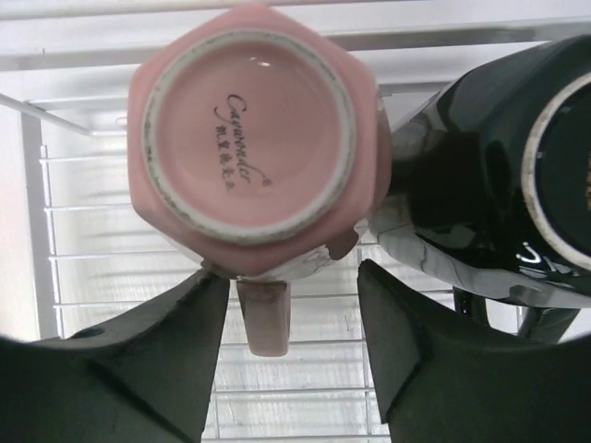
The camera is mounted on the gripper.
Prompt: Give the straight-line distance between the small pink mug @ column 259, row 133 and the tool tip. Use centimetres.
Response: The gap between the jaw tips and the small pink mug is about 7.9 centimetres.

